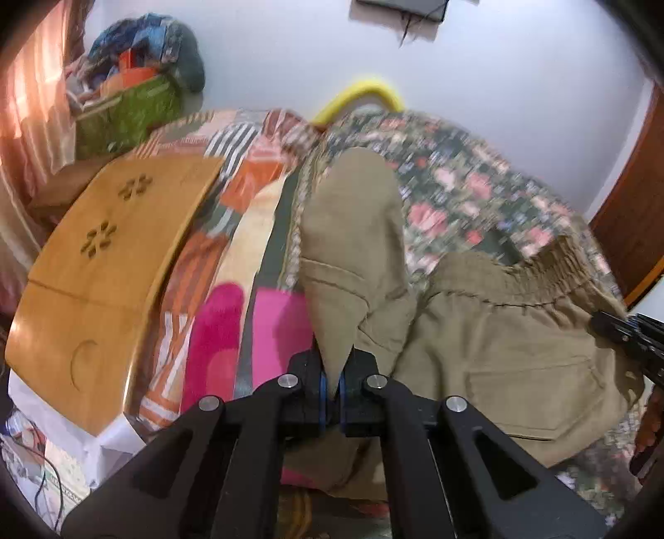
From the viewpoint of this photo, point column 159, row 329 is 26.9 centimeters away.
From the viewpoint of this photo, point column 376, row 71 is 93.9 centimeters away.
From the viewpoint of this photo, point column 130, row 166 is 40.1 centimeters away.
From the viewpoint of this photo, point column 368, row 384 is 7.4 centimeters away.
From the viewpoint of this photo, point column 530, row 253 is 31.8 centimeters away.
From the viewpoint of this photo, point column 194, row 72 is 82.7 centimeters away.
